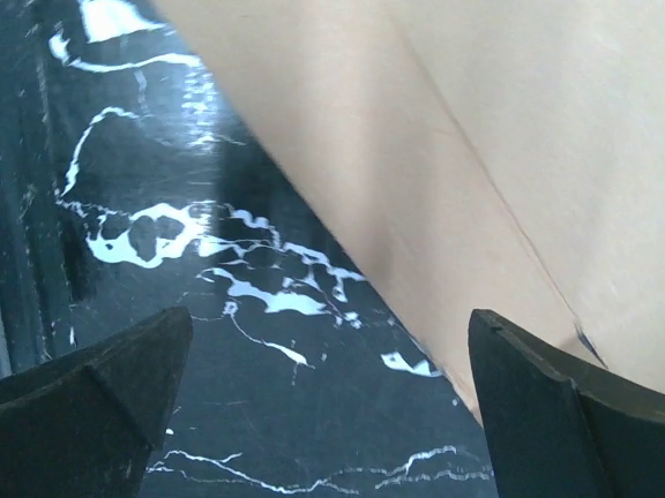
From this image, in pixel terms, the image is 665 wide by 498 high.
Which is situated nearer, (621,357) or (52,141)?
(52,141)

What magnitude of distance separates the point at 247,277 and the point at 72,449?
4.59 inches

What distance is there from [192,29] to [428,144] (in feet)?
0.301

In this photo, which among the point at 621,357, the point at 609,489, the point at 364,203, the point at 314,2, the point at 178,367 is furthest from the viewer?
the point at 621,357

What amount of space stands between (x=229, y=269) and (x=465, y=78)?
0.114 m

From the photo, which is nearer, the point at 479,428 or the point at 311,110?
the point at 311,110

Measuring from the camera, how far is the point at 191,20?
172 mm

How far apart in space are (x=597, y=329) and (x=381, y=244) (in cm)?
10.3

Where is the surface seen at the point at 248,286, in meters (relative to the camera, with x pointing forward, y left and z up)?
(0.202, 0.033, -0.015)

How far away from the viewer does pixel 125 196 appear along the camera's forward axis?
0.623 ft

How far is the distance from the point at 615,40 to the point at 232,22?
0.136m

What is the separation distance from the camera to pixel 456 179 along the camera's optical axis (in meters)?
0.190

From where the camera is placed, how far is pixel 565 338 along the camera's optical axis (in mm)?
212

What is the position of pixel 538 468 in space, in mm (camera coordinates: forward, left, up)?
(93, -40, -42)

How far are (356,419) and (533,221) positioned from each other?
0.114m

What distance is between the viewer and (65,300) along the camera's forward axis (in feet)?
0.664

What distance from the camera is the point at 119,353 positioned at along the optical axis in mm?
105

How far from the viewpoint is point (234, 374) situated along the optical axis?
0.701 feet

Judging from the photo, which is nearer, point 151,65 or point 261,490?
point 151,65

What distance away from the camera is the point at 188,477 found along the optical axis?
23.0 cm

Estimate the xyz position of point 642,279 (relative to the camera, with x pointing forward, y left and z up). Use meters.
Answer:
(0.204, -0.131, -0.013)

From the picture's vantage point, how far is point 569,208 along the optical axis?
0.194 m

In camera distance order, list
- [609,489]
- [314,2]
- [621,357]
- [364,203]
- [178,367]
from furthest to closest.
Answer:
[621,357] → [364,203] → [314,2] → [178,367] → [609,489]
